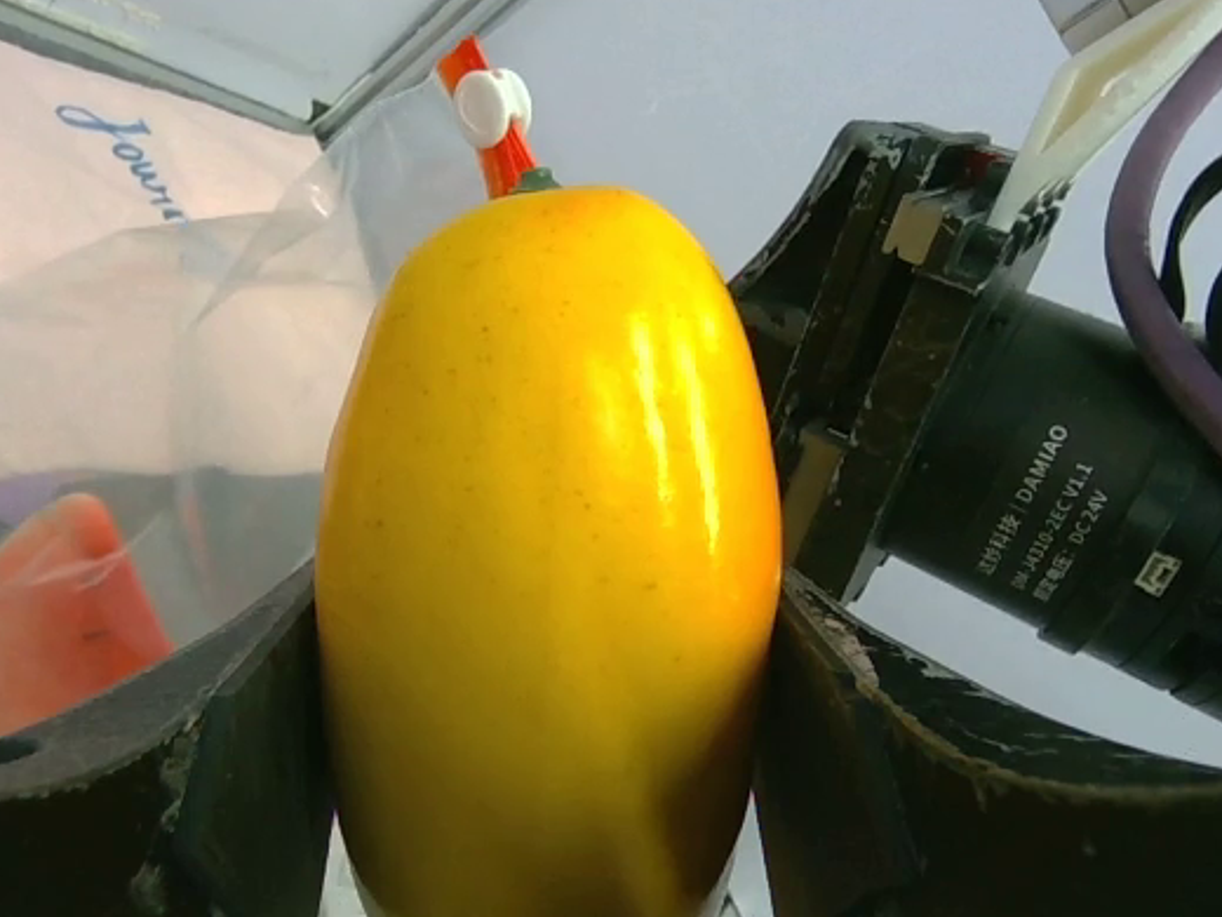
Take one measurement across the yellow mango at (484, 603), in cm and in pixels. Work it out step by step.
True span ≈ 5.2 cm
Edge pixels: (318, 603), (774, 603)
Span in pixels = 774 − 318 = 456 px
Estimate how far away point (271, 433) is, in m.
0.545
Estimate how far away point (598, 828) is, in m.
0.094
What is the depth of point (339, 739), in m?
0.107
